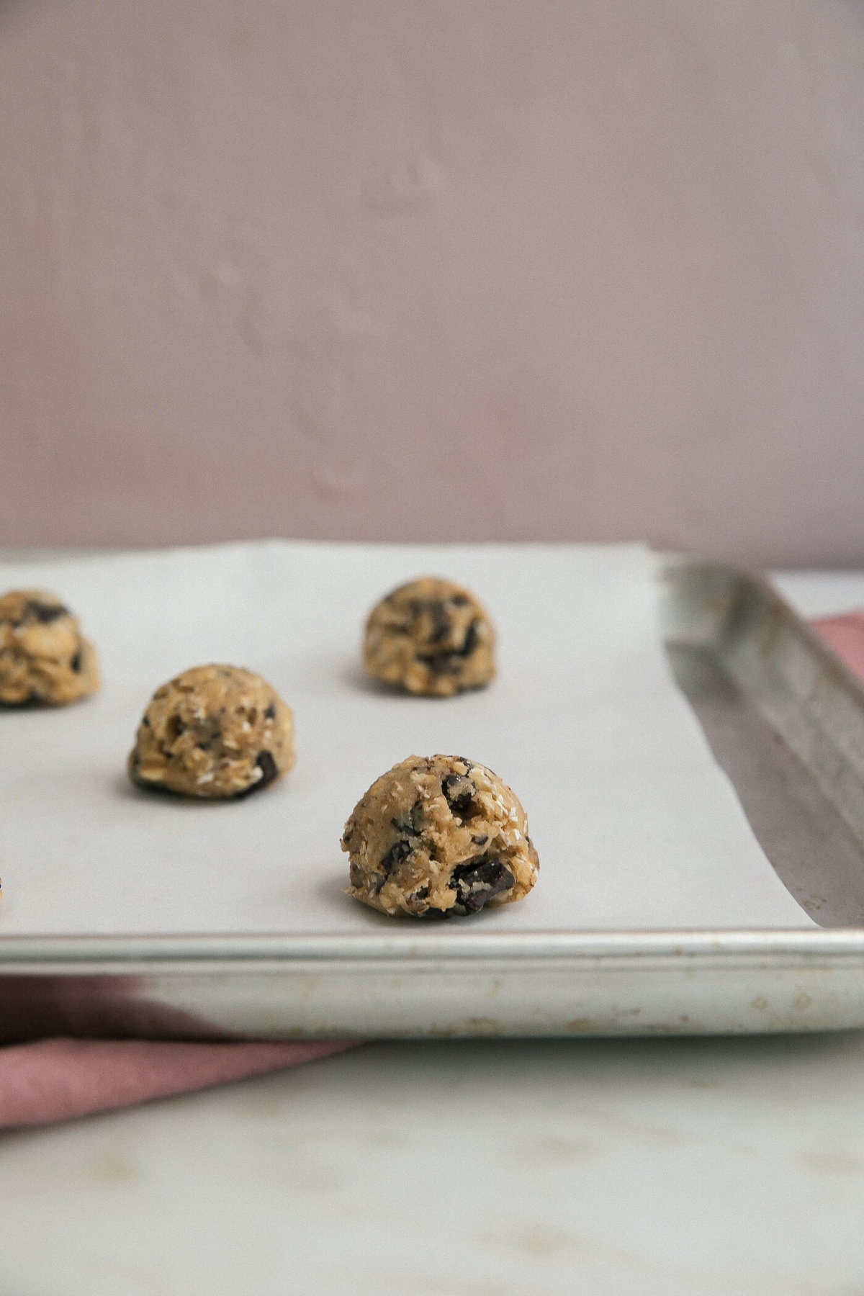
Q1. When you look at this photo, can you tell me which of the two, the surface at (52,753) or the surface at (856,970), is positioned farther away from the camera that took it?
A1. The surface at (52,753).

Q2. How far back from the lens is the surface at (86,993)? In centimetres, please. Round it. Say it as you would aloud.
A2. Forty-four centimetres.

Q3. Find the distance between the cookie dough ball @ (438,839) and the camera. In centimetres, please. Round it. Say it as you would aloud.
A3. Forty-nine centimetres.

Q4. Is the gap between the camera and the surface at (173,1006) smaller than 59 centimetres?
A4. Yes.

Q5. Please determine how far apart the surface at (173,1006) and the cookie dough ball @ (438,839) are. In centimetres, please. Round it. Say it as you would aloud.
A5. Nine centimetres.

